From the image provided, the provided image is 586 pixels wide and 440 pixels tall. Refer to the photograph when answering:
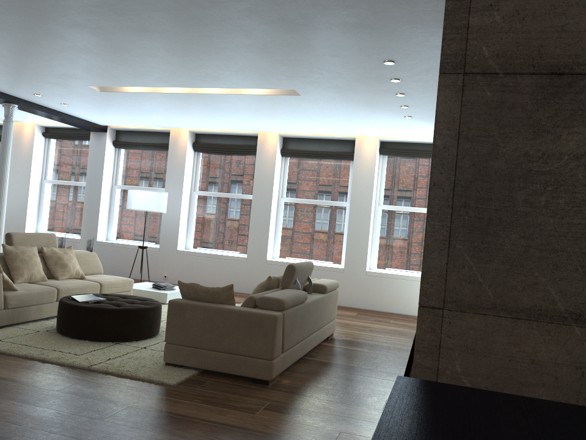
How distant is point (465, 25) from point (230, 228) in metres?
8.53

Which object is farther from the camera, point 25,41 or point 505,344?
point 25,41

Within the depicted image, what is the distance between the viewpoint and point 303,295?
5195 millimetres

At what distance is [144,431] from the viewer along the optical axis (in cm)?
327

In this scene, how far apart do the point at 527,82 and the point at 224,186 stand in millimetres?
8741

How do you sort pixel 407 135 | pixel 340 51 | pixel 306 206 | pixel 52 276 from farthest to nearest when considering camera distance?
1. pixel 306 206
2. pixel 407 135
3. pixel 52 276
4. pixel 340 51

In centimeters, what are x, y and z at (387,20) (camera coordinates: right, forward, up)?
(74, 426, 157)

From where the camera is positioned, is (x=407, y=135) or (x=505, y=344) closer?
(x=505, y=344)

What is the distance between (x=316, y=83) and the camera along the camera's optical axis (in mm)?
6275

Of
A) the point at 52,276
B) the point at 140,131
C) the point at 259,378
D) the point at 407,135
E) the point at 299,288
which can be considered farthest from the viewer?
the point at 140,131

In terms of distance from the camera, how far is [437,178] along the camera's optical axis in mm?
2328

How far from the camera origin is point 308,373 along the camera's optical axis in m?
4.92

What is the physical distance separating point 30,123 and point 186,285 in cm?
870

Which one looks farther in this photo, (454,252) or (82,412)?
(82,412)

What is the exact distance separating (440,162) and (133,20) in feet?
11.6

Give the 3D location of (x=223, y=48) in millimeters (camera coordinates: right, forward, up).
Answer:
(-678, 5320, 1682)

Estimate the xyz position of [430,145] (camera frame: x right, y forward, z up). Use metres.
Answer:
(2.41, 9.50, 1.30)

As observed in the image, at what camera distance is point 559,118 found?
220cm

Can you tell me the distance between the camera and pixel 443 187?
7.60 ft

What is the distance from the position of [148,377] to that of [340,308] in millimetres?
5419

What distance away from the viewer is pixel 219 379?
448 centimetres

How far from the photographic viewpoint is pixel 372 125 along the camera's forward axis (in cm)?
840

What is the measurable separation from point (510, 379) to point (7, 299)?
5020 mm
